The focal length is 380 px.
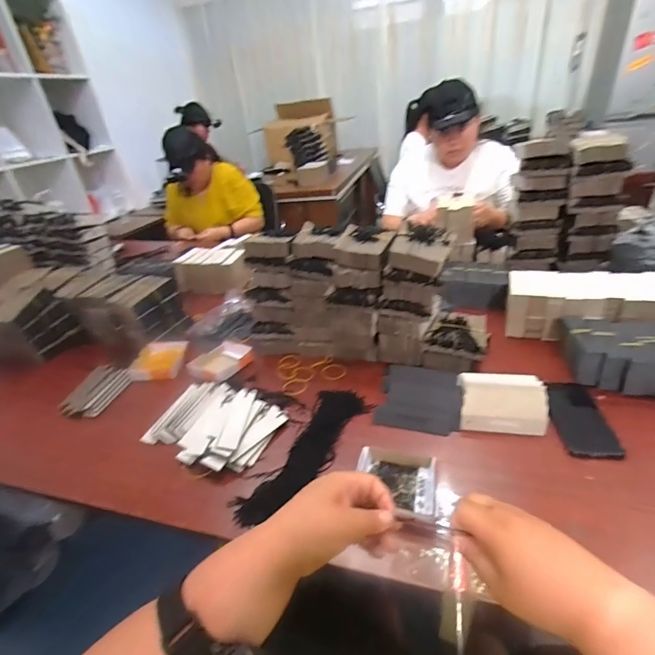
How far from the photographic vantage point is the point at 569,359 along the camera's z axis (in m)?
0.726

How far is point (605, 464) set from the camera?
1.785 feet

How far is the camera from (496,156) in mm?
1403

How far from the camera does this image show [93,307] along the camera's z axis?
2.998 feet

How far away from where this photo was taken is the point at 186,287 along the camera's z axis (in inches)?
47.09

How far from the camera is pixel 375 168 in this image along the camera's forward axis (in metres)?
2.324

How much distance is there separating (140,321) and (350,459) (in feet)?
1.962

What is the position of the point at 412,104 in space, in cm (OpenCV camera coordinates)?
(50.0, -131.0, 220.7)

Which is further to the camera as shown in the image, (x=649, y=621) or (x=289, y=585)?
(x=289, y=585)

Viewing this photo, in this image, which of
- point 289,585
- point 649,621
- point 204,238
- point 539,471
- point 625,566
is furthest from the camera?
point 204,238

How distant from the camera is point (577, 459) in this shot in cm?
56.1

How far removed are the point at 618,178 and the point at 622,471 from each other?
2.130 feet

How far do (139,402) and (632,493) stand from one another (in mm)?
889

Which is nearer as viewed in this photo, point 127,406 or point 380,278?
point 380,278

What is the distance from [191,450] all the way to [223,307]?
1.556 ft

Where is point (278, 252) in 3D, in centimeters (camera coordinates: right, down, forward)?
(-10.0, -15.5, 77.3)

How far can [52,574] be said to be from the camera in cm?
106.2

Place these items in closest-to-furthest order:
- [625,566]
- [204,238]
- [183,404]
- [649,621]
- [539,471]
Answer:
[649,621], [625,566], [539,471], [183,404], [204,238]

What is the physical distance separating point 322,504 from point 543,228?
926 millimetres

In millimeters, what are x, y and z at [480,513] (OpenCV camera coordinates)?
(133, 162, 327)

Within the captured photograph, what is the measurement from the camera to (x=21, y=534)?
0.928m

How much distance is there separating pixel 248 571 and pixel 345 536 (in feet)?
0.286

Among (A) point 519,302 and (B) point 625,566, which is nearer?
(B) point 625,566
